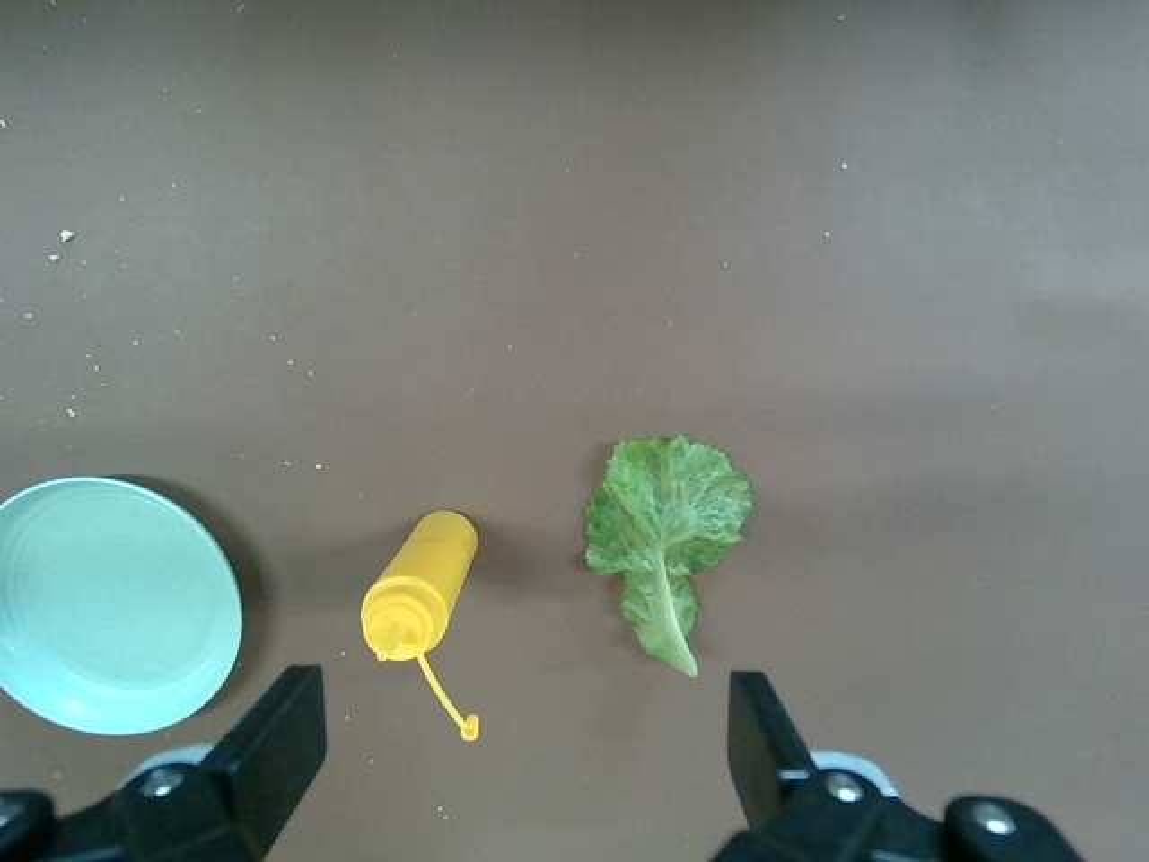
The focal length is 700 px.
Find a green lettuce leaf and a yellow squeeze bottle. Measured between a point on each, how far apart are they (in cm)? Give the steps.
Green lettuce leaf: at (668, 510), depth ≈ 49.4 cm
Yellow squeeze bottle: at (408, 606), depth ≈ 36.7 cm
Difference across the image ≈ 15.8 cm
Depth difference = 49.4 - 36.7 = 12.7 cm
Distance = √(difference across the image² + depth difference²) = √(15.8² + 12.7²) = 20.3 cm
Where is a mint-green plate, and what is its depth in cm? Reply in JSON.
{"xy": [121, 618], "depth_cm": 52.0}
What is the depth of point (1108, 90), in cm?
46.2
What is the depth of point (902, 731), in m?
0.549
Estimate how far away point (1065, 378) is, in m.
0.497
